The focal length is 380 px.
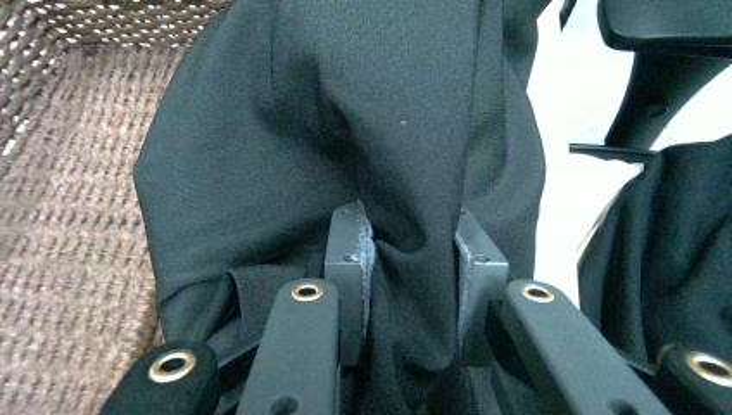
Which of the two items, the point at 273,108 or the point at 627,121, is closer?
the point at 273,108

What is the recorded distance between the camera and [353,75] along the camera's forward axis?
0.260 feet

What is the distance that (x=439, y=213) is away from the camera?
0.078 m

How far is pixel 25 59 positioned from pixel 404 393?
45.3 cm

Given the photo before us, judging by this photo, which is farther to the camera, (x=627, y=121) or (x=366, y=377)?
(x=627, y=121)

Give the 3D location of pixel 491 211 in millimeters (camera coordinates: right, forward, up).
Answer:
(40, 117, -2)

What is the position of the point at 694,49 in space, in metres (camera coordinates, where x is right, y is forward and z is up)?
(0.320, 0.359, 0.152)

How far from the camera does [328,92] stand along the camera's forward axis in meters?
0.079

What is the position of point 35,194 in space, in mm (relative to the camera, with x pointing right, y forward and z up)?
(-290, 327, 11)

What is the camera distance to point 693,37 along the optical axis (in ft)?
1.142

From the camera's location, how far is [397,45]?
0.266 ft

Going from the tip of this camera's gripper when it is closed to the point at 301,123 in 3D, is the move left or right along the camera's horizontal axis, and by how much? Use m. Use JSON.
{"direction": "left", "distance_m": 0.026}

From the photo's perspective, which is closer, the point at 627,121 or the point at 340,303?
the point at 340,303

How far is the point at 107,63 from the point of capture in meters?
0.379

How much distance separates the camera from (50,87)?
14.44 inches

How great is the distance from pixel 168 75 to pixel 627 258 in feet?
1.477

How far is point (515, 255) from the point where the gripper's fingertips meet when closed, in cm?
4.0

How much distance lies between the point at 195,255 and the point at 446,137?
0.239 ft

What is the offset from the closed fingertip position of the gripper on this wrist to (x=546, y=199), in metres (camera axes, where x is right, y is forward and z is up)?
(0.133, 0.181, 0.012)

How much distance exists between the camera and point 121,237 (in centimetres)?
30.6

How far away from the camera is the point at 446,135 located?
0.263ft

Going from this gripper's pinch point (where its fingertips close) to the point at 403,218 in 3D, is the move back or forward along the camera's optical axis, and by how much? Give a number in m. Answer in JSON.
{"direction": "back", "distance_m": 0.031}

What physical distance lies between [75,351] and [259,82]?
295 mm

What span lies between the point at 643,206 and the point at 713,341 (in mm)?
110

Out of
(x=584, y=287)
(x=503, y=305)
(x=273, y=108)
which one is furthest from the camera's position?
(x=584, y=287)

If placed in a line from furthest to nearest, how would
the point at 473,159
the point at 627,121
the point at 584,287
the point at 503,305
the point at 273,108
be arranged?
the point at 627,121 → the point at 584,287 → the point at 473,159 → the point at 273,108 → the point at 503,305

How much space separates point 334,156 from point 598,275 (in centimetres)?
31.5
